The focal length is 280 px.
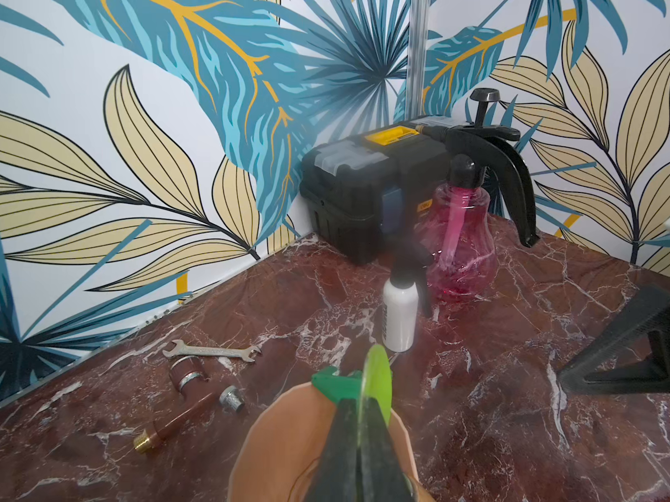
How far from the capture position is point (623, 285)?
18.33 inches

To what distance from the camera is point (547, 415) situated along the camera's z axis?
328 millimetres

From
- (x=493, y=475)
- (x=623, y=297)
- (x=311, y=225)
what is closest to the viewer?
(x=493, y=475)

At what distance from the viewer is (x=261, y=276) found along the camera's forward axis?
1.877ft

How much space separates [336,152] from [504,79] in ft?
1.38

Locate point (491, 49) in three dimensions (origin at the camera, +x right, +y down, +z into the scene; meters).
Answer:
(0.347, -0.417, 0.592)

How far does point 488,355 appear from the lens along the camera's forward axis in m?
0.40

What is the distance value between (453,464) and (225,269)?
1.635 feet

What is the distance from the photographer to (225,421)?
0.37 metres

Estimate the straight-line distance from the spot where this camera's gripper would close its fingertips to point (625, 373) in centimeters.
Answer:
19.9

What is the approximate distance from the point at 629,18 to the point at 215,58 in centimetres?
67.6

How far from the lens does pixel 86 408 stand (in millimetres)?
399

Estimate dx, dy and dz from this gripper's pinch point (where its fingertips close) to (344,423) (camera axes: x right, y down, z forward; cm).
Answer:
(-0.5, -0.4, -1.5)

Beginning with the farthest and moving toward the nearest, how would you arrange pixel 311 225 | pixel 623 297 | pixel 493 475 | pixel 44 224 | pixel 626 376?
1. pixel 311 225
2. pixel 623 297
3. pixel 44 224
4. pixel 493 475
5. pixel 626 376

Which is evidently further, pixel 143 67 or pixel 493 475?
pixel 143 67

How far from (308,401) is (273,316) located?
0.827 ft

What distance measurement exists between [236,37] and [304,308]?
0.43 m

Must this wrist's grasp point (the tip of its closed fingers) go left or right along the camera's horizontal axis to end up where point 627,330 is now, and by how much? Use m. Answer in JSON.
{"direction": "right", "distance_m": 0.170}

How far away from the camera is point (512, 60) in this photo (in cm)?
57.0

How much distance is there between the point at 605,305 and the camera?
0.44m

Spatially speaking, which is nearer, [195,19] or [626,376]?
[626,376]

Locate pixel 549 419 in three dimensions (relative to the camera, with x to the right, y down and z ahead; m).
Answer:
(0.262, 0.193, 0.324)

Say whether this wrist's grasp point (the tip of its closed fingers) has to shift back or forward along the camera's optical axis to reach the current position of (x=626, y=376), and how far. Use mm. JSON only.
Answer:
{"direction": "forward", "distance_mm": 73}

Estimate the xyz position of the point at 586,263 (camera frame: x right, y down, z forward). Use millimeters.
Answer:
(497, 23, 518)

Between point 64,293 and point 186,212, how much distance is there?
0.19 m

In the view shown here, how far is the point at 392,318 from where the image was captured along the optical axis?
14.90 inches
